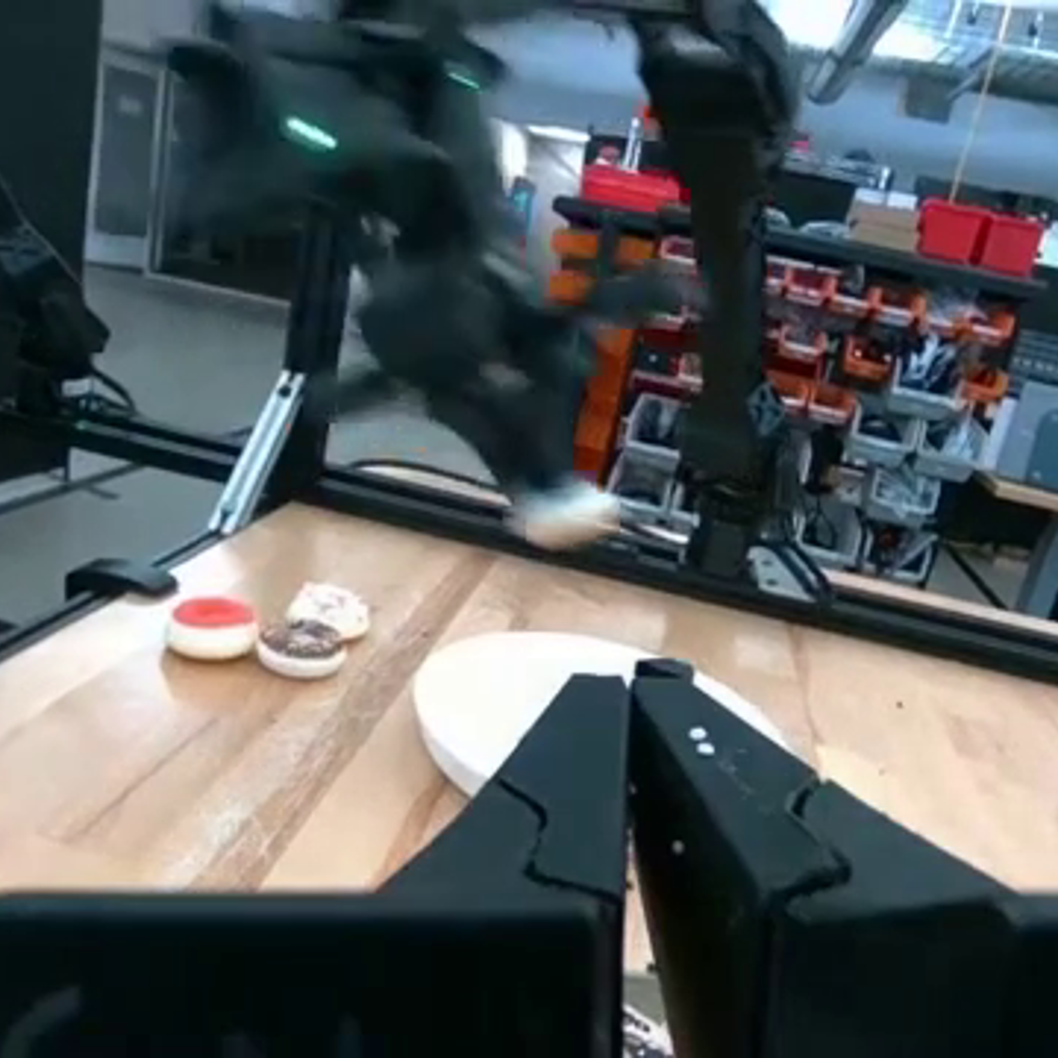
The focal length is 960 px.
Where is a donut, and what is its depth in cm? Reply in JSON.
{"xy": [216, 621], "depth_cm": 52.1}
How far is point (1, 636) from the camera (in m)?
0.489
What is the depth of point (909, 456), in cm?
215.2
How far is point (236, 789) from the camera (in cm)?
40.8
